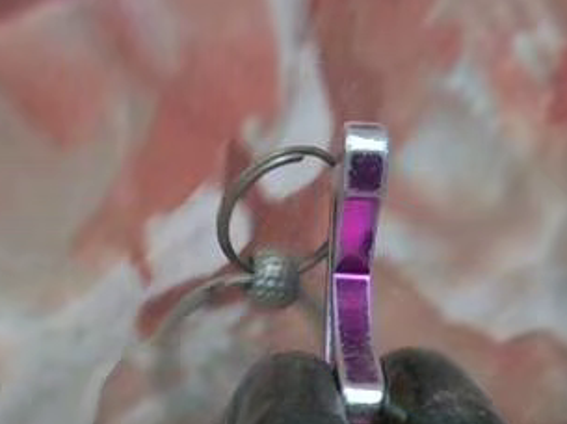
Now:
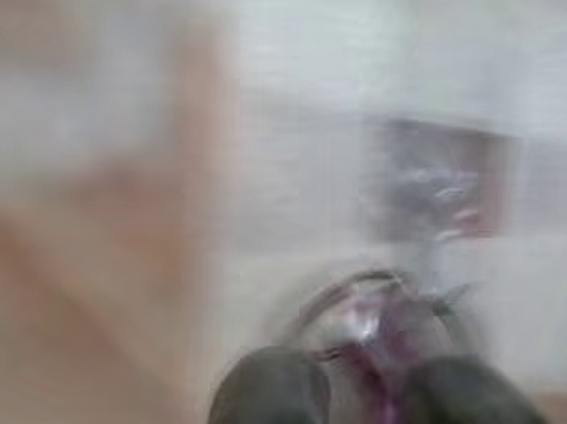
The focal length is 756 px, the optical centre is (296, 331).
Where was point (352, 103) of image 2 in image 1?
out of view
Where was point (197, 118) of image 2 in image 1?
out of view
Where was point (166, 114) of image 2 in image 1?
out of view
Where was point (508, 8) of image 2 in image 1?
out of view
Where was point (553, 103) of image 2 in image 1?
out of view
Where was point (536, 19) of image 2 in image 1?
out of view
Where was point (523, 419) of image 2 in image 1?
on the gripper
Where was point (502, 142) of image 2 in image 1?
out of view
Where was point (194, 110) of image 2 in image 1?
out of view
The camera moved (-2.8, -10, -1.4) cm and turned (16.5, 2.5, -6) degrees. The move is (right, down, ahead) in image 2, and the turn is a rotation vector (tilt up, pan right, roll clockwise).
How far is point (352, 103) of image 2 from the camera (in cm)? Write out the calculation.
Same point in image 1: out of view, so can't triangulate
Estimated depth ≈ 13.4 cm
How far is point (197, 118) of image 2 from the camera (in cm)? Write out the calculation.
Same point in image 1: out of view, so can't triangulate
Estimated depth ≈ 12.2 cm
